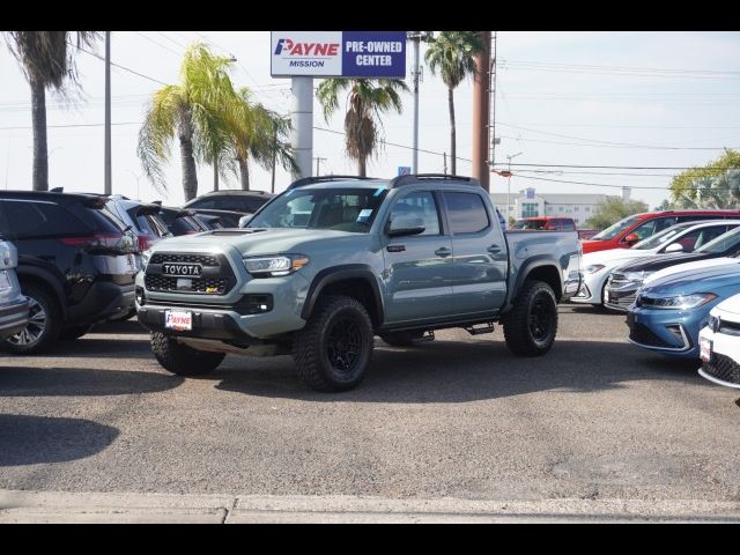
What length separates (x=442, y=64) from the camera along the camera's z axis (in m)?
41.3

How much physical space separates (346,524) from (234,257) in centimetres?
337

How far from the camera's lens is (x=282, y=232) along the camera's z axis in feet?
27.7

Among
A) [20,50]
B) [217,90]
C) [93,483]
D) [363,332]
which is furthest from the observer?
[217,90]

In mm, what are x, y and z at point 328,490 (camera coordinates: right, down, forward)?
(-244, 1270, 5469)

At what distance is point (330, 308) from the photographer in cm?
803

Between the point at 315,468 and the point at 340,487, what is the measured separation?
0.40 m

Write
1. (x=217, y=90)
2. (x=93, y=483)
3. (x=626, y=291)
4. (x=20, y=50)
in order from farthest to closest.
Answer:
(x=217, y=90)
(x=20, y=50)
(x=626, y=291)
(x=93, y=483)

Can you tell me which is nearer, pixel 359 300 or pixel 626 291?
pixel 359 300

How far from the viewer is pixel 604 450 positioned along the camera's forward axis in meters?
6.39

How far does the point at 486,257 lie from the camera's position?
980cm

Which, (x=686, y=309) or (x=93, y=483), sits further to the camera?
(x=686, y=309)

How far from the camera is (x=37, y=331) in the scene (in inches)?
389

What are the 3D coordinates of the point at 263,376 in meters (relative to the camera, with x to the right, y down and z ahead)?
(-1.06, 0.98, 9.11)

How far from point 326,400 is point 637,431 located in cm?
258

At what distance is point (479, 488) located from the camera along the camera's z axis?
5547 millimetres

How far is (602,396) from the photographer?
27.1 feet

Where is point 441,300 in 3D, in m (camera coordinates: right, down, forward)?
(0.71, 0.23, 9.21)

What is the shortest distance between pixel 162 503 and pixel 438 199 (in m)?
5.14

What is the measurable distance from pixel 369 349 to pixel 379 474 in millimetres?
2630

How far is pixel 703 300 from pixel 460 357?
2.81 metres

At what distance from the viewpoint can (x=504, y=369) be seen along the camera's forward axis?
9.74 meters
